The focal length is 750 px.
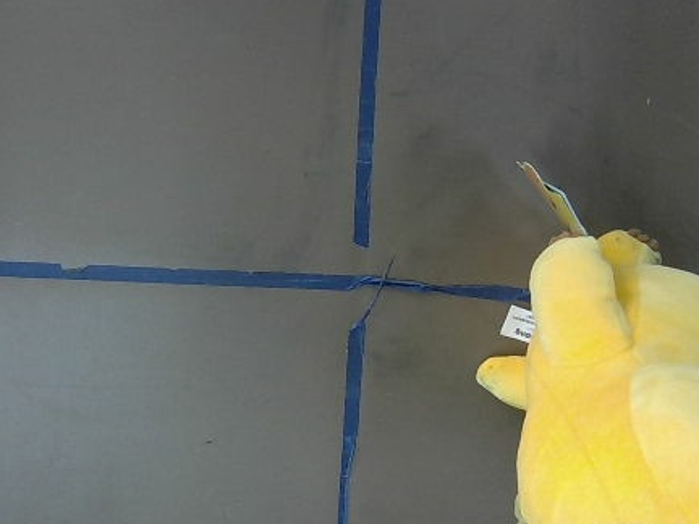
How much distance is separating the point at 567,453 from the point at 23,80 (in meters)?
0.376

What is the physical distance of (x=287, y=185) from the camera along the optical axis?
47.0 centimetres

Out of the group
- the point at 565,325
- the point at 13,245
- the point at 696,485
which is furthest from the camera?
the point at 13,245

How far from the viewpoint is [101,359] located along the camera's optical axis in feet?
1.546

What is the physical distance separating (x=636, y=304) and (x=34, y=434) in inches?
14.45

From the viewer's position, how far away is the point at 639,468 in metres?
0.295

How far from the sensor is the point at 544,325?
357mm

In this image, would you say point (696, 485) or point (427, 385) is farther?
point (427, 385)

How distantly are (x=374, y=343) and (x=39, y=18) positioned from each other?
289 mm

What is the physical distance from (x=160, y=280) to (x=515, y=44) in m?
0.265

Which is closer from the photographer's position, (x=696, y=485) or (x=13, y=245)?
(x=696, y=485)

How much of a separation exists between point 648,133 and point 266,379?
0.936 ft

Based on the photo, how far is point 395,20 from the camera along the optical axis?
46.6 centimetres

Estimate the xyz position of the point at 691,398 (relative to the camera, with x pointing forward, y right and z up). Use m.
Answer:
(0.295, 0.132, -0.053)

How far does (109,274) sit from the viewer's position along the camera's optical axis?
1.534 feet

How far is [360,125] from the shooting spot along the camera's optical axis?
470 mm

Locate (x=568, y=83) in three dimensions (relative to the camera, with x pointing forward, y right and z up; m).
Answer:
(0.475, 0.135, 0.111)

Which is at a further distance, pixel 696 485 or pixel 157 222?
pixel 157 222

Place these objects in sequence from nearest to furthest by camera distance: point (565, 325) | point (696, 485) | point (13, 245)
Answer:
1. point (696, 485)
2. point (565, 325)
3. point (13, 245)

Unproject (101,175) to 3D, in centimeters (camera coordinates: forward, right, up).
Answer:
(46.3, -15.5, 5.4)

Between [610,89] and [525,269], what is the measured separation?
0.123 meters

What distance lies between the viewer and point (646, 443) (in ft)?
0.971

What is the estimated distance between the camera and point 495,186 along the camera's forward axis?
0.477 metres
